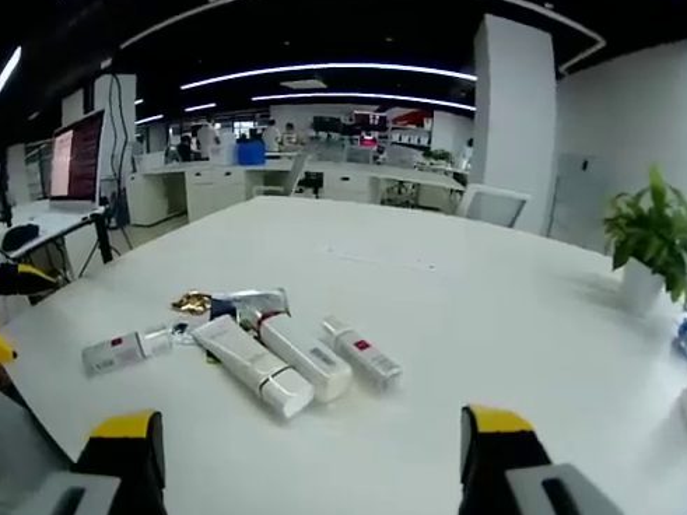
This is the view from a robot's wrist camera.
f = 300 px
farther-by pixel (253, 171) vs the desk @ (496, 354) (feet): 8
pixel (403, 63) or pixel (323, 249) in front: pixel (323, 249)
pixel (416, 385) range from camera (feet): 1
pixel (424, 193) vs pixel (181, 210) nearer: pixel (181, 210)
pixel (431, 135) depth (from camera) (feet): 17
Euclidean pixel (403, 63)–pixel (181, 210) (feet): 14
